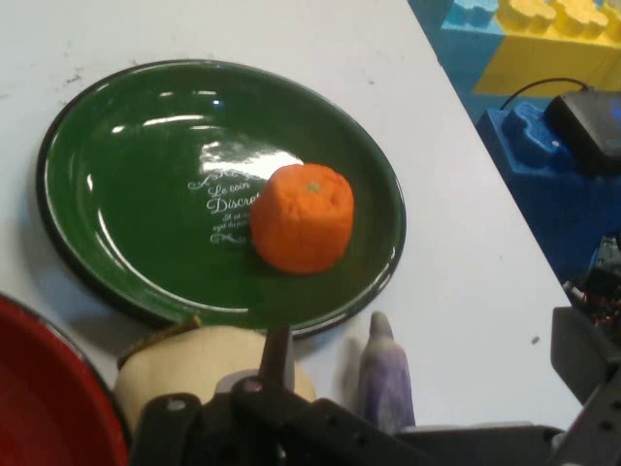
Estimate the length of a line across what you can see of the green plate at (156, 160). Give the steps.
Real size ≈ 21.9 cm
Opposite edges: (37, 179), (404, 210)
Size in pixels = √((404 - 37)² + (210 - 179)²) = 368 px
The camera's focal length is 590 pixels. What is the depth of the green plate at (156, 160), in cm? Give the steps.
Depth = focal length × real size / size in pixels = 590 × 21.9 / 368 = 35.1 cm
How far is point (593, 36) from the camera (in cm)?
129.9
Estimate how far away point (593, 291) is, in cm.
73.4
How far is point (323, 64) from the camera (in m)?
0.520
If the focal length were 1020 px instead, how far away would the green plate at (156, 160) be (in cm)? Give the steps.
Depth = focal length × real size / size in pixels = 1020 × 21.9 / 368 = 60.7 cm
